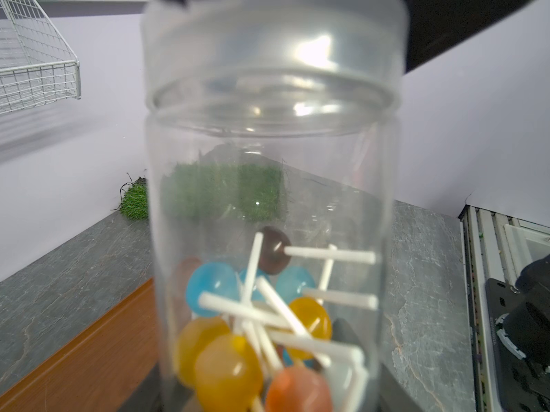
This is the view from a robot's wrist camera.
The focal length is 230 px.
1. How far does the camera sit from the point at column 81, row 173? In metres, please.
0.471 metres
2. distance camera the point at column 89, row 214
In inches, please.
19.8 inches
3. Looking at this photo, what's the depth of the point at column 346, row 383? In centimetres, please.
8.3 centimetres
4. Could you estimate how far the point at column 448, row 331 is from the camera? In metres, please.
0.357 metres
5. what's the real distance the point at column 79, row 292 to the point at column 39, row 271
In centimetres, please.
10.9 centimetres
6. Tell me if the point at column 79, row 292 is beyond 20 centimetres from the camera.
yes
